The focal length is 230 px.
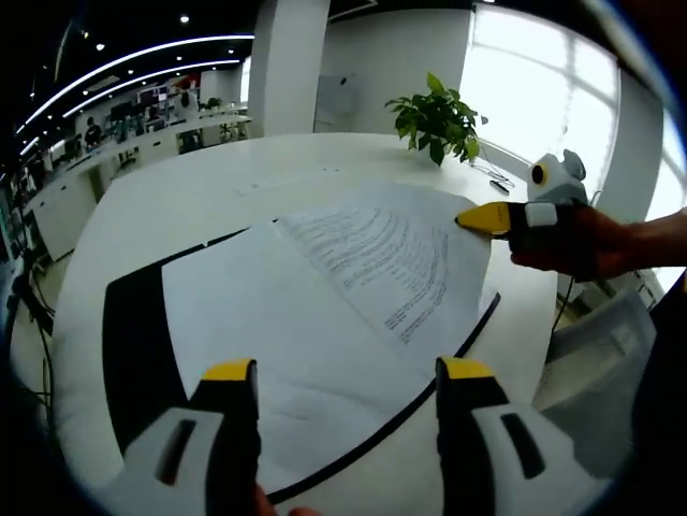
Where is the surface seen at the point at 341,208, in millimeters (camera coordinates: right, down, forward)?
(-7, -89, 393)

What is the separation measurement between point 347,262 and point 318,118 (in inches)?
142.98

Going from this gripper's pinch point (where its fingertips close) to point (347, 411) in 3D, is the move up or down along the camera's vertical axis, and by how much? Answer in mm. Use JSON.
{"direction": "down", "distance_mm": 61}

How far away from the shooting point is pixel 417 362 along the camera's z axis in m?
0.185

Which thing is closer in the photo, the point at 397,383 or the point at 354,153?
the point at 397,383

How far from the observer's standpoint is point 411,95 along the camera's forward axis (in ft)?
6.664

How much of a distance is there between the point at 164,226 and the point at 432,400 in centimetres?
46.6

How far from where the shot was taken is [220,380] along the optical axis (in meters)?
0.071

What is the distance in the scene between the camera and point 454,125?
608 mm

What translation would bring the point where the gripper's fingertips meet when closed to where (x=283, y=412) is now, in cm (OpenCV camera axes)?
(-5.2, 6.1, 2.6)

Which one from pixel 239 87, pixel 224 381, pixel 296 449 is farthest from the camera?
pixel 239 87

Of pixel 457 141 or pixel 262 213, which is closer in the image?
pixel 262 213

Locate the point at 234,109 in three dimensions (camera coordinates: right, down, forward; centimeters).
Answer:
(-248.6, -333.1, 379.4)

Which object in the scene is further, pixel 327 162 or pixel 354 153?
pixel 354 153

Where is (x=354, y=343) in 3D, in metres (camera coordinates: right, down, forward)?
(0.008, 0.078, 0.197)

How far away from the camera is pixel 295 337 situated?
196mm

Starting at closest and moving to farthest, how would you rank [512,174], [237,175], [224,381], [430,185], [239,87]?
1. [224,381]
2. [237,175]
3. [430,185]
4. [512,174]
5. [239,87]

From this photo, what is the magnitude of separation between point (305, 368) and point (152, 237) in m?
0.342

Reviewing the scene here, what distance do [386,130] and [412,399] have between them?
2929mm

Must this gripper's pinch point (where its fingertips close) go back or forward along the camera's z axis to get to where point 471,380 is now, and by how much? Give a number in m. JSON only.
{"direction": "back", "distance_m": 0.040}

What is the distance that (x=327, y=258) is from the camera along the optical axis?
28.2 centimetres

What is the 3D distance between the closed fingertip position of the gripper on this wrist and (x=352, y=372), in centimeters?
7.0

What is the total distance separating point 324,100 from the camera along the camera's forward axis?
9.337ft

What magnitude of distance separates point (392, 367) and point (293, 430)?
10.0 centimetres

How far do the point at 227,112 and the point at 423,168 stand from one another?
16.074 ft

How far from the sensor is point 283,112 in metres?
2.283

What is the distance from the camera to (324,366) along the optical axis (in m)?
0.177
